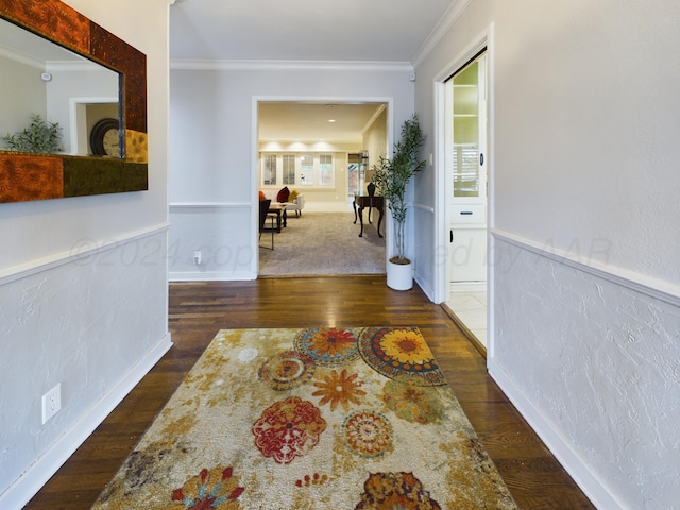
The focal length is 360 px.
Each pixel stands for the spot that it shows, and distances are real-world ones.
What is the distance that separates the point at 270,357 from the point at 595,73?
7.01ft

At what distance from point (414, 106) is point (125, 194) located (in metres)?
3.15

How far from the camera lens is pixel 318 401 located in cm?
187

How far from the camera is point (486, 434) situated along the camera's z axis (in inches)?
64.0

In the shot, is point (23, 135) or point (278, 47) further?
point (278, 47)

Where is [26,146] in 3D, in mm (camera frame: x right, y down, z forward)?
(-1057, -367, 1226)

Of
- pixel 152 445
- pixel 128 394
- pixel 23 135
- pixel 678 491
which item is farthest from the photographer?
pixel 128 394

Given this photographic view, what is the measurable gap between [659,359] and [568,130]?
87 centimetres

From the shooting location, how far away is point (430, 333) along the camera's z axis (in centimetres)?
272

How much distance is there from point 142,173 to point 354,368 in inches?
64.7

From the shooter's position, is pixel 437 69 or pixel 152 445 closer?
pixel 152 445

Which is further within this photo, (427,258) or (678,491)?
(427,258)

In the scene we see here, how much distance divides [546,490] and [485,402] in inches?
21.9

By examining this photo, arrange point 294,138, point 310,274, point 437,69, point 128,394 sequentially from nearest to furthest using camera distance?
point 128,394, point 437,69, point 310,274, point 294,138

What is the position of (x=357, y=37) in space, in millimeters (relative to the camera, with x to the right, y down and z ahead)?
(157, -1946, 3260)

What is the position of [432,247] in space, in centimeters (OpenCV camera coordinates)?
(87, -7, 342)

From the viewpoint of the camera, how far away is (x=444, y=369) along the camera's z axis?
2195 mm

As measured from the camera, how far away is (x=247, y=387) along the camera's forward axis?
6.55 feet

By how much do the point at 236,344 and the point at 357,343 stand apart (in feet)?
2.75

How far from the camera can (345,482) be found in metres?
1.35

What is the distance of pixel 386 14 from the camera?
2812 mm

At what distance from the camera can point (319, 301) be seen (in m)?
3.45

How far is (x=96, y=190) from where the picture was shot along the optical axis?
1.60 m
